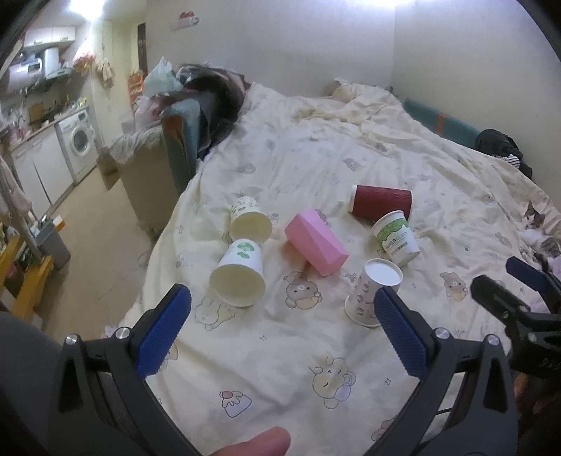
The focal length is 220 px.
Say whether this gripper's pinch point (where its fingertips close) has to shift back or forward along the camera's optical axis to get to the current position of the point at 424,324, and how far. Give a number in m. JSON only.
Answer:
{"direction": "back", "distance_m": 0.063}

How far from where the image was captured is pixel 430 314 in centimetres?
25.4

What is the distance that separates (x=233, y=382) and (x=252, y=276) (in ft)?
0.415

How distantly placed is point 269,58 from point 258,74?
6.10 inches

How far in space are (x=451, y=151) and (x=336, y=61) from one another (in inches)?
47.21

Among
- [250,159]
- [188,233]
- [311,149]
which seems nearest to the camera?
[188,233]

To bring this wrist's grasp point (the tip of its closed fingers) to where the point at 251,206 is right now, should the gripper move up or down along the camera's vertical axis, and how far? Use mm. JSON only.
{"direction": "up", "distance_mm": 66}

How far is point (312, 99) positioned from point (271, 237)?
128.3 centimetres

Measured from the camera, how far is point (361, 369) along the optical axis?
20.3 cm

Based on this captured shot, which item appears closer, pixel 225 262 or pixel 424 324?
pixel 424 324

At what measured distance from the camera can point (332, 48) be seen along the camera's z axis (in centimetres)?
124.9

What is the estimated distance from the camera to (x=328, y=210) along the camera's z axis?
0.448m

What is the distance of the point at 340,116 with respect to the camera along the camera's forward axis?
3.616ft

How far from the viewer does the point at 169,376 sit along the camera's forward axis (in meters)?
0.154

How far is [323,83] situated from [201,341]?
179.2cm

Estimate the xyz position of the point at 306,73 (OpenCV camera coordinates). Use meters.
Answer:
(0.188, -1.168, 1.359)

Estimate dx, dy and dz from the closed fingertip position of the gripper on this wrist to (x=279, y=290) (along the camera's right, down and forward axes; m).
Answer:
(-0.002, 0.058, 0.169)

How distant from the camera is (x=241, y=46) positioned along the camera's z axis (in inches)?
45.58

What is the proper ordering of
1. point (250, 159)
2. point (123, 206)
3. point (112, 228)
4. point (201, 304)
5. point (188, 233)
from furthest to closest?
1. point (123, 206)
2. point (112, 228)
3. point (250, 159)
4. point (188, 233)
5. point (201, 304)

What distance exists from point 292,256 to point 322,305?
0.098 metres

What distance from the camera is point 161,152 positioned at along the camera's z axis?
68.2cm

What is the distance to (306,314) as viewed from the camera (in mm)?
269

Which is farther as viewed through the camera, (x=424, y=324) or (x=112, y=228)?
(x=112, y=228)

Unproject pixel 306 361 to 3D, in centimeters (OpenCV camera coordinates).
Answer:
(2.7, 14.7, 20.0)

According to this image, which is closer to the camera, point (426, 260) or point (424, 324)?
point (424, 324)

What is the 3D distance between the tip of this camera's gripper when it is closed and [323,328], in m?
0.159

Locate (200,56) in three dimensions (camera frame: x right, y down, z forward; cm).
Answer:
(-59.6, -123.8, 114.6)
